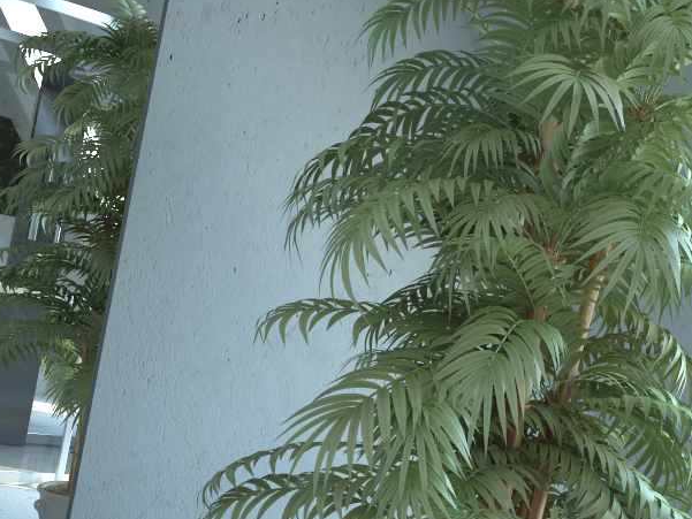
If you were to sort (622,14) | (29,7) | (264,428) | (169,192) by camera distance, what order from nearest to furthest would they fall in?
(622,14)
(29,7)
(169,192)
(264,428)

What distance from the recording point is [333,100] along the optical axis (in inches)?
106

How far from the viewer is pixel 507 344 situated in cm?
143

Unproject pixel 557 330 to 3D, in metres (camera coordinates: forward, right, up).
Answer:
(1.55, 0.33, -0.11)

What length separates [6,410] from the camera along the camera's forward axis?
2.33 m

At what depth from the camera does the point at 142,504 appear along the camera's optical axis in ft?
8.15

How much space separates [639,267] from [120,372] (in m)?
1.49

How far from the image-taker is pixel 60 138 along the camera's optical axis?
92.9 inches

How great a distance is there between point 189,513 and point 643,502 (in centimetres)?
138

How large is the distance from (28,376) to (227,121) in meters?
0.76

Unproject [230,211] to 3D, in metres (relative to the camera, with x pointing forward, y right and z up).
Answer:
(2.56, -0.28, 0.12)

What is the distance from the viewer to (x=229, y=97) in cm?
254

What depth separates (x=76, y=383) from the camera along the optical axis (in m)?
2.41

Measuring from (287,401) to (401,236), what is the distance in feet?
4.20

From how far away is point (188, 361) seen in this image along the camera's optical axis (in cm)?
252

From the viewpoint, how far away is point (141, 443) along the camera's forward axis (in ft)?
8.12

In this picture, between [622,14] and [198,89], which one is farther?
[198,89]

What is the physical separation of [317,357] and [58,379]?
2.17 feet

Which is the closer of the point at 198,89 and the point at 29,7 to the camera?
the point at 29,7

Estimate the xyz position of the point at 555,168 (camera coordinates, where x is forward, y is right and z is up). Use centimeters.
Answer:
(171, 35, 15)

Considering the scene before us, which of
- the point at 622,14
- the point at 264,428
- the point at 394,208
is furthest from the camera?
the point at 264,428

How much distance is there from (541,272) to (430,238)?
339 mm
